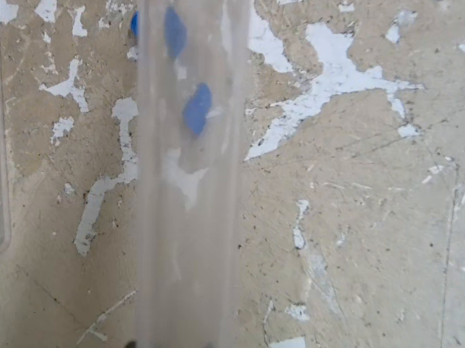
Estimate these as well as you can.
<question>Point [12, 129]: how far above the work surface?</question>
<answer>Measured up from the work surface, point [12, 129] is at 0.0 cm.</answer>
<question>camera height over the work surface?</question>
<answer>The camera is 18.1 cm above the work surface.</answer>
